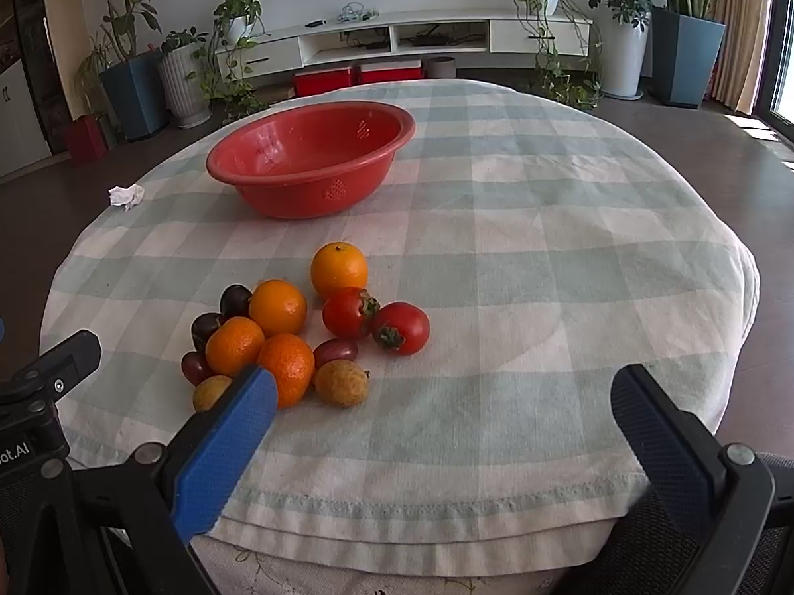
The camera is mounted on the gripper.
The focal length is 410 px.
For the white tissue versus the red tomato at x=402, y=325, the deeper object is the white tissue.
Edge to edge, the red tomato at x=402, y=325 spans 0.031 m.
